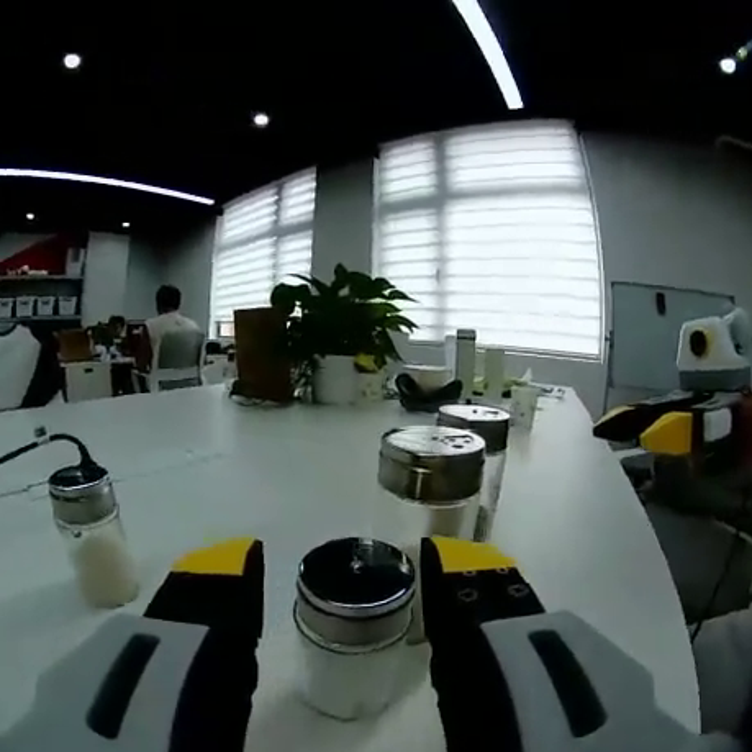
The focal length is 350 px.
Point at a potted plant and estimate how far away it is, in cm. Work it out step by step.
Position in the image: (346, 318)
Endpoints: (287, 350), (403, 314)
Apparent size = √((403 - 287)² + (350 - 314)²) = 121 px
Actual size ≈ 30.9 cm
Depth = focal length × actual size / apparent size = 350 × 30.9 / 121 = 89.4 cm
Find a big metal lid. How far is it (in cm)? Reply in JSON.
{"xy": [489, 421], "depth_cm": 20.9}
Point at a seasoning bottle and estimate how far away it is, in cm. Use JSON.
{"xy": [354, 580], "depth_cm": 10.3}
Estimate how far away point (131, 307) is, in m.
4.351
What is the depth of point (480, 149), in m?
1.986
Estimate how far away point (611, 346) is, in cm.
145.2
